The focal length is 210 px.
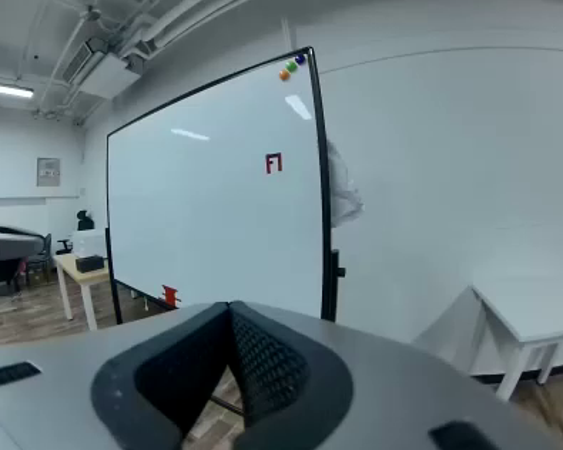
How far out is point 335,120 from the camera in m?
1.34

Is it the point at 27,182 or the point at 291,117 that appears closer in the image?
the point at 291,117

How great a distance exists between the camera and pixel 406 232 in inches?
50.30

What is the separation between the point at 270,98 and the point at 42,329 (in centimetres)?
280.2

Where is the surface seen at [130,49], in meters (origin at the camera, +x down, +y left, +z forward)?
(-1.707, 1.367, 1.320)

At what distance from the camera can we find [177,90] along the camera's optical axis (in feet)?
5.81

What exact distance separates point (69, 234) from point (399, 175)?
4728 mm

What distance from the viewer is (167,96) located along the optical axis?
182.3 cm

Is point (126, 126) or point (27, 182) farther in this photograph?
point (27, 182)

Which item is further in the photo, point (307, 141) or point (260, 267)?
point (260, 267)

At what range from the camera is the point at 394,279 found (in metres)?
1.33

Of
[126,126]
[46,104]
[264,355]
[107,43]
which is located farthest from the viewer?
[46,104]

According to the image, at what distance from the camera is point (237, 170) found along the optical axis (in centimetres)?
64.5

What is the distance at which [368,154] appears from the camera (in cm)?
129.9

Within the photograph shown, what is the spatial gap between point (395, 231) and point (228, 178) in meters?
1.09

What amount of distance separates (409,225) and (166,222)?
1327 mm

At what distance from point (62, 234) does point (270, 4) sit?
180.23 inches

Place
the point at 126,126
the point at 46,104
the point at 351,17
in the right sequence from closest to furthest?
the point at 126,126
the point at 351,17
the point at 46,104

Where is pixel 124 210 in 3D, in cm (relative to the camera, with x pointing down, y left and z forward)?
(-6.2, 78.6, 90.0)

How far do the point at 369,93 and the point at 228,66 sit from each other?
3.908 feet

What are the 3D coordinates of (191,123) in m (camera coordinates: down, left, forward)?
(-0.376, 0.318, 0.685)

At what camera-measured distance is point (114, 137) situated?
888mm

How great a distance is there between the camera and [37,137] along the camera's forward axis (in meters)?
1.98
